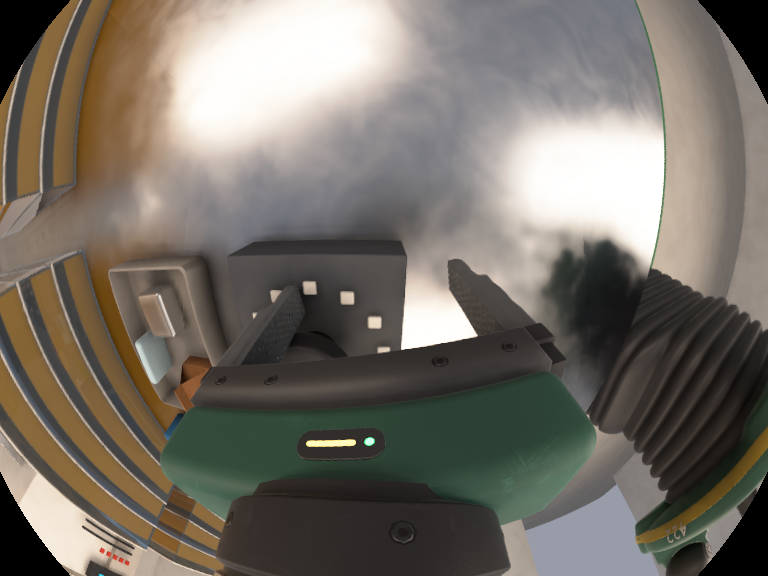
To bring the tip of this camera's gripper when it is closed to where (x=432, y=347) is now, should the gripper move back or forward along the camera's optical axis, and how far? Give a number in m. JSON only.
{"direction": "back", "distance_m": 0.112}

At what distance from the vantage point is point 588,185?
0.647ft

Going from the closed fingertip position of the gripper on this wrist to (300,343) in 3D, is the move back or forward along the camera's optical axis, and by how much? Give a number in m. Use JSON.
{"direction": "back", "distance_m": 0.031}

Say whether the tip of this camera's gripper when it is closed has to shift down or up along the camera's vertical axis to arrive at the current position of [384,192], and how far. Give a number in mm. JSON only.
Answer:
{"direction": "up", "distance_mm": 80}

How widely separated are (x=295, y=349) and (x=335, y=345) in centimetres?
2.8

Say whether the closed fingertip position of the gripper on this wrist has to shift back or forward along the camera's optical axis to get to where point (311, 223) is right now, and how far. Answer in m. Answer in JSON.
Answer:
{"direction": "forward", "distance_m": 0.030}

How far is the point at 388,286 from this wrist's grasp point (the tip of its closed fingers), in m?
0.011

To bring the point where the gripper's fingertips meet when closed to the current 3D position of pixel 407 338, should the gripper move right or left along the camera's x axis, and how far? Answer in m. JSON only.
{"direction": "right", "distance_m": 0.032}

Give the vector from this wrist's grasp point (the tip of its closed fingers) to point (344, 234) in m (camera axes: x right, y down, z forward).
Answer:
(-0.027, -0.047, 0.034)

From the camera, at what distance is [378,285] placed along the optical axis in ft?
0.606

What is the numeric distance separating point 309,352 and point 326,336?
4.5 cm

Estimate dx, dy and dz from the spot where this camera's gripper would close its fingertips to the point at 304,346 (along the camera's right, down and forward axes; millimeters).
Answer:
(-42, 37, -32)

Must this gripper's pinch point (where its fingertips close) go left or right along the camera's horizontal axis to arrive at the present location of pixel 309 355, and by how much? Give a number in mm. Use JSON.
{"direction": "left", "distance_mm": 39}

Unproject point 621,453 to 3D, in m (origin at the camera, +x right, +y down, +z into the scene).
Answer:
(4.085, 2.846, 2.360)

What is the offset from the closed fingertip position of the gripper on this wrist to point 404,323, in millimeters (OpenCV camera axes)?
(28, 36, 69)

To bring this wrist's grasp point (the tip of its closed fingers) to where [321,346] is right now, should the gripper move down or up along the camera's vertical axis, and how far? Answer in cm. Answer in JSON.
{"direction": "down", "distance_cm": 3.8}

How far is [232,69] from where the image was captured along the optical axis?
5.95 inches

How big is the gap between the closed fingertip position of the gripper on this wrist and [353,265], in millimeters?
22

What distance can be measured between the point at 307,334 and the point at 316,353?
1.7 centimetres

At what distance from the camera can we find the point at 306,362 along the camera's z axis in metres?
0.076
